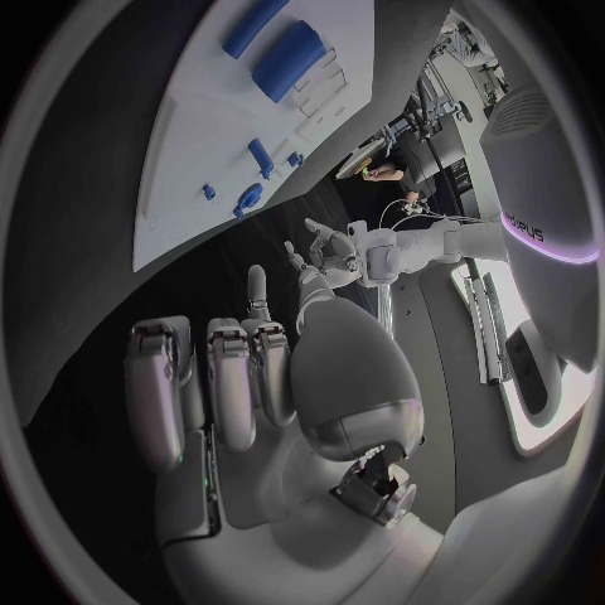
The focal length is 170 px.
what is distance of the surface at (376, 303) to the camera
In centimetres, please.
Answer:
I'd estimate 238cm.
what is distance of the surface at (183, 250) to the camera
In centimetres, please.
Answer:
I'd estimate 29cm.
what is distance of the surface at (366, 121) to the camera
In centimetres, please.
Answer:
I'd estimate 39cm.
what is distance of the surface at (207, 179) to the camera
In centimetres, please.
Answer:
I'd estimate 16cm.
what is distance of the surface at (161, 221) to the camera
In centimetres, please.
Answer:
I'd estimate 16cm.
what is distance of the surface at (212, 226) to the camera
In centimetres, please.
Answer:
I'd estimate 31cm.
